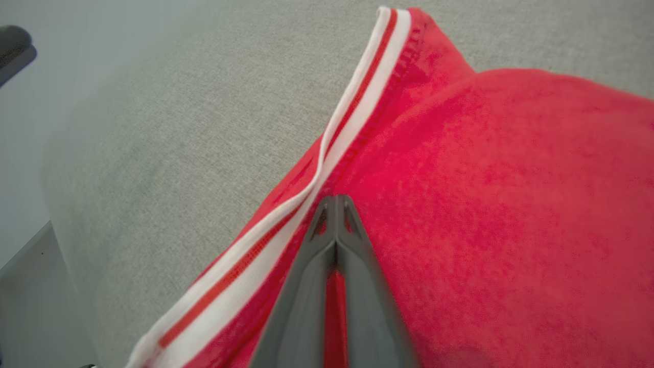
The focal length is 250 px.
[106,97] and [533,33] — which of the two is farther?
[106,97]

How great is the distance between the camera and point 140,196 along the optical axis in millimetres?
178

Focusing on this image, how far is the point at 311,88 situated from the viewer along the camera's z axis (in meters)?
0.168

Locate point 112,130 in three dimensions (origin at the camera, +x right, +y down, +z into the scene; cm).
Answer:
(-21.3, -5.2, 24.3)

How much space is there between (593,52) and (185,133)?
0.257m

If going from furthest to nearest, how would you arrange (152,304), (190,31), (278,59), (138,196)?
(190,31), (278,59), (138,196), (152,304)

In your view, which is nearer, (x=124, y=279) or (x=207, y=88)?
(x=124, y=279)

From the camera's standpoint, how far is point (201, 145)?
177 millimetres

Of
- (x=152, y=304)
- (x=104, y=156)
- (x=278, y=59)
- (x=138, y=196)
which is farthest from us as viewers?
(x=104, y=156)

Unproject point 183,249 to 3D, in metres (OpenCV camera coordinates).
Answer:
(-0.080, 0.037, 0.141)

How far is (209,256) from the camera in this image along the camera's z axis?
5.16 inches

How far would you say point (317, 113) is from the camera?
0.503ft

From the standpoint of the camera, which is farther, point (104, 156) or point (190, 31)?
point (190, 31)

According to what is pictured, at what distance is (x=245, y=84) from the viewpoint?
0.648 feet

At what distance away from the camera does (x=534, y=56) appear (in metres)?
0.129

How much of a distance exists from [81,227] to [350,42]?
0.858 feet

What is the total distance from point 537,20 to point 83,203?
364mm

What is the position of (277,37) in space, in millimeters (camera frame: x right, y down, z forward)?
(-44, -131, 224)

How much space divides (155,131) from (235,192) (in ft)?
0.403

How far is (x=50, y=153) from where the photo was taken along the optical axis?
0.296m

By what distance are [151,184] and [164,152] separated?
27 mm

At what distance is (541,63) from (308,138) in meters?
0.128

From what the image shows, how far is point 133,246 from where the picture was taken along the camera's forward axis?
0.160 metres
